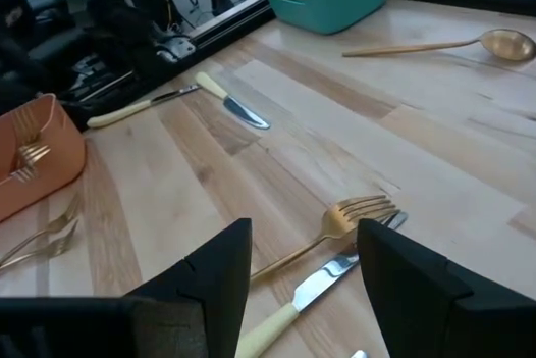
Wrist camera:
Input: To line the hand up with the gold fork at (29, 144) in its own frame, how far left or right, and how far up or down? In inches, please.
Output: Left: 12.3 inches / down: 1.9 inches
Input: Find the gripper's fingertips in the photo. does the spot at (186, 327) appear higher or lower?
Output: Lower
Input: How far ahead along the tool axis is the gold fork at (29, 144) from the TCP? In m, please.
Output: 0.287 metres
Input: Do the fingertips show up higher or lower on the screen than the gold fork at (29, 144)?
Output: Lower
